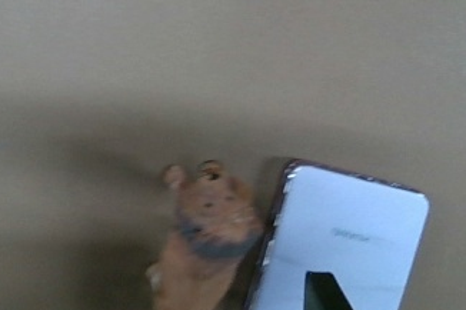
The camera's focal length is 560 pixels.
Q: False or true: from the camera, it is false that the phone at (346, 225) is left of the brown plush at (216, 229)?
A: true
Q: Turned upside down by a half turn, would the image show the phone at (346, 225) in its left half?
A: yes
